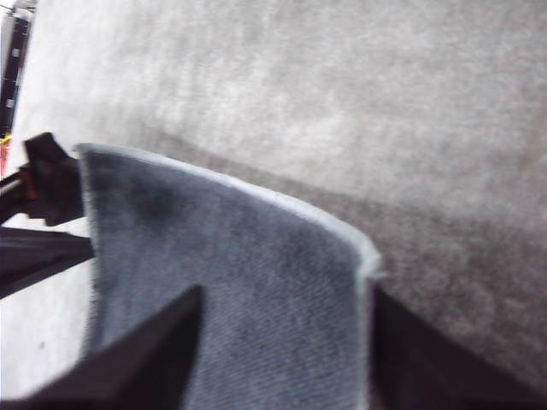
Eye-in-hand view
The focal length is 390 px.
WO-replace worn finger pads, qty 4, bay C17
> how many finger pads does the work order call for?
4
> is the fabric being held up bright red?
No, the raised fabric is a dark blue-grey.
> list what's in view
dark gripper parts, folded fabric, grey surface, something dark in the top left corner
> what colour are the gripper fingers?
black
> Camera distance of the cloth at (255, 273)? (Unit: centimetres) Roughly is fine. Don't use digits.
Fifteen centimetres.
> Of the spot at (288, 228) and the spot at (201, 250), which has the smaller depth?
The spot at (288, 228).
